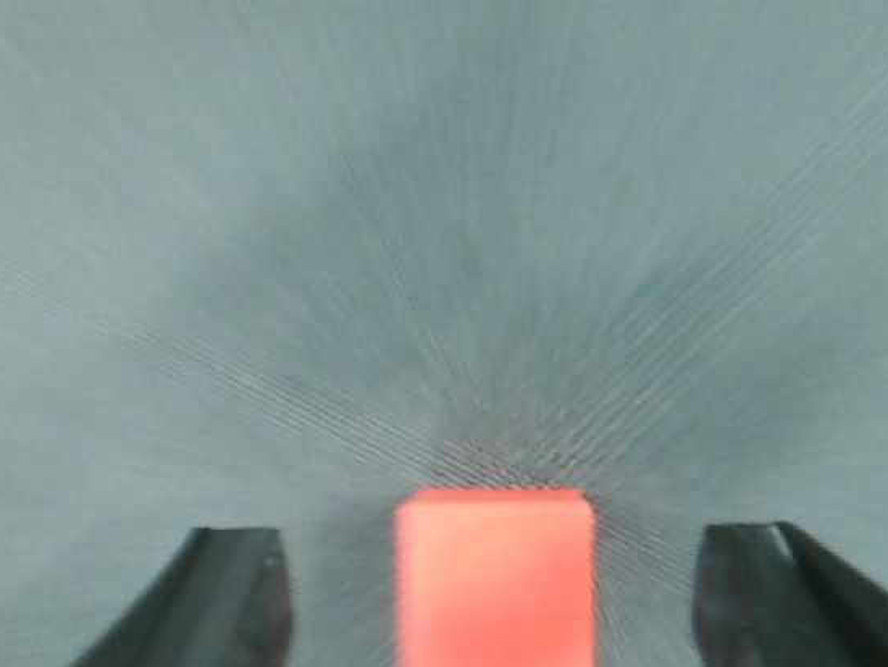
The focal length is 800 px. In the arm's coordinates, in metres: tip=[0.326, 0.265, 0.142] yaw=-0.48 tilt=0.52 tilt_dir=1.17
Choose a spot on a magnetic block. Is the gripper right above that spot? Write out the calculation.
Magnetic block: at (494, 564)
Going straight down, the gripper lands at: (488, 537)
Offset right in the picture ≈ 0.002 m
Offset up in the picture ≈ -0.006 m
Picture right, in the arm's axes = (cos(yaw), sin(yaw)) = (cos(-0.48), sin(-0.48)) = (0.887, -0.462)
Picture up, in the arm's axes = (-sin(yaw), cos(yaw)) = (0.462, 0.887)
Move = offset right * picture right + offset up * picture up = 0.002 * (0.887, -0.462) + (-0.006) * (0.462, 0.887) = (-0.001, -0.006) m
Goal = tip + move = (0.326, 0.265) + (-0.001, -0.006) = (0.325, 0.259) m
Distance to move = sqrt((-0.001)^2 + (-0.006)^2) = 0.006 m
Lined up (within 0.02 m)? 0.006 < 0.02, so yes
